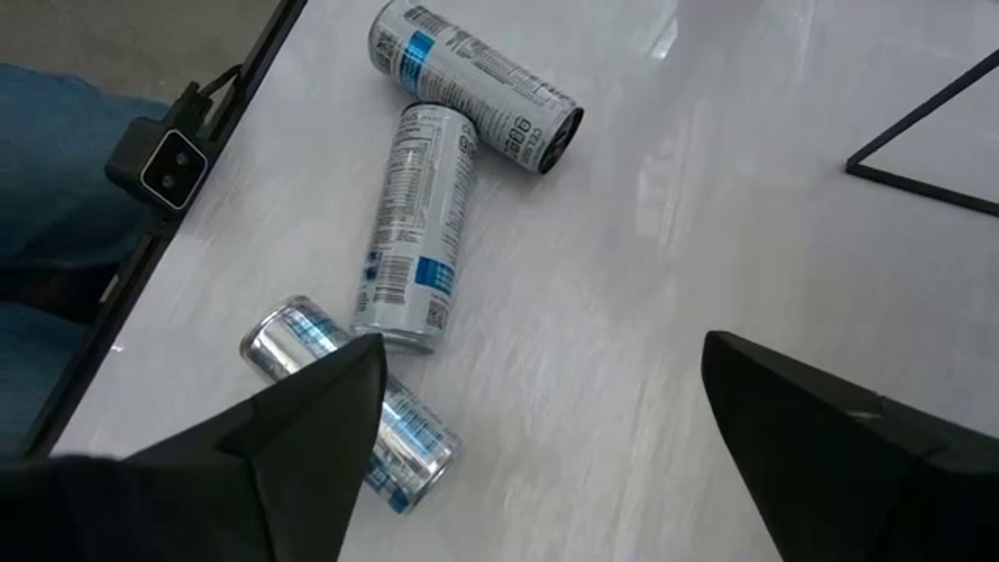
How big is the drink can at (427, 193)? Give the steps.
True size ≈ 16.0 cm
Edges: (394, 345), (447, 107)
Size in the image = √((447 − 394)² + (345 − 107)²) = 244 px
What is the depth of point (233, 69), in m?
0.391
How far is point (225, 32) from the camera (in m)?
1.212
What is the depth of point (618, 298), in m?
0.354
